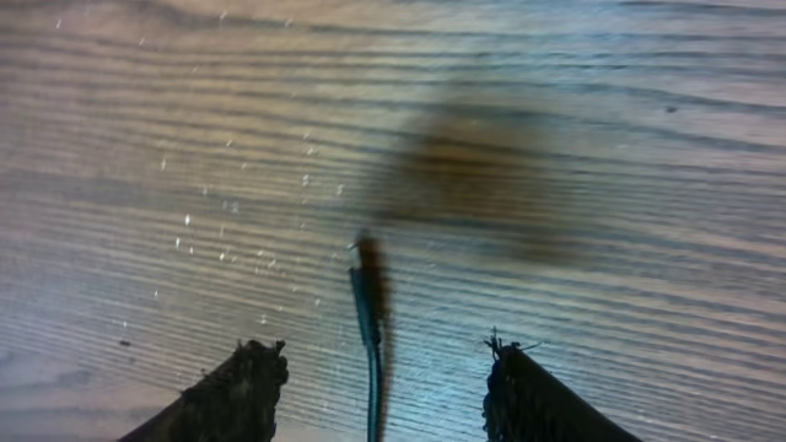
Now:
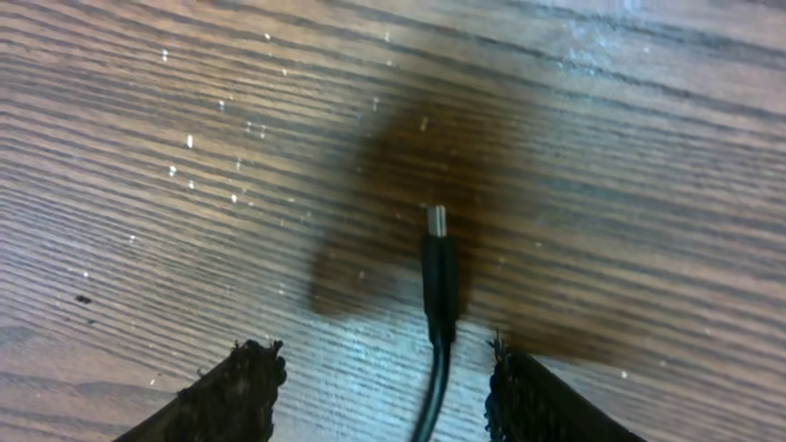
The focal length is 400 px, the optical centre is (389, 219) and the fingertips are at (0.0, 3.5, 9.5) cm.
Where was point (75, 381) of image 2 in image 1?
[126, 409]
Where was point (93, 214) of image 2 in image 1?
[127, 280]
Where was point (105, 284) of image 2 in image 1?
[139, 330]
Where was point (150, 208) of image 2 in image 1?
[165, 270]
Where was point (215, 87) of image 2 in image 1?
[199, 182]
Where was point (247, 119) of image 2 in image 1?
[223, 201]
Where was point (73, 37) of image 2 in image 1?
[102, 159]
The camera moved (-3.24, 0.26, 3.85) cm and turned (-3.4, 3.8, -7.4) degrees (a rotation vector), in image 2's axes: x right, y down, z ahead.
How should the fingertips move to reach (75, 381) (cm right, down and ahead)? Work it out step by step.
In image 1: (126, 409)
Lens distortion: small
With the camera's turn undone = (126, 409) rotated by (3.4, -3.8, 7.4) degrees = (71, 352)
Disparity in y = 352 − 381 = -29 px
Pixels from centre = 352 − 219 = 133 px
Depth = (focal length × move down − pixels from centre × move ahead) ÷ disparity = (400 × 0.26 − 133 × 3.85) ÷ (-29) = (104 − 512.05) ÷ (-29) = -408.05 ÷ (-29) = 14.1 cm
Right of the camera ≈ -11.2 cm
Down from the camera ≈ 5.8 cm
Offset = (right, down, depth) − fingertips = (-11.2, 5.8, 14.1) − (0.0, 3.5, 9.5) = (-11.2, 2.3, 4.6) cm
Would the fingertips close on that exact spot? no
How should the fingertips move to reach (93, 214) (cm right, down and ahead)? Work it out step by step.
In image 1: (127, 280)
Lens distortion: small
With the camera's turn undone = (127, 280) rotated by (3.4, -3.8, 7.4) degrees = (84, 221)
Disparity in x = 84 − 93 = -9 px, too small to triangulate
Depth by eye ≈ 12.4 cm
Right of the camera = (x − centre x) × depth ÷ focal length = (93 − 389) × 12.4 ÷ 400 = -9.2 cm
Down from the camera = (y − centre y) × depth ÷ focal length = (214 − 219) × 12.4 ÷ 400 = -0.2 cm
Offset = (right, down, depth) − fingertips = (-9.2, -0.2, 12.4) − (0.0, 3.5, 9.5) = (-9.2, -3.7, 2.9) cm
Would the fingertips close on that exact spot? no
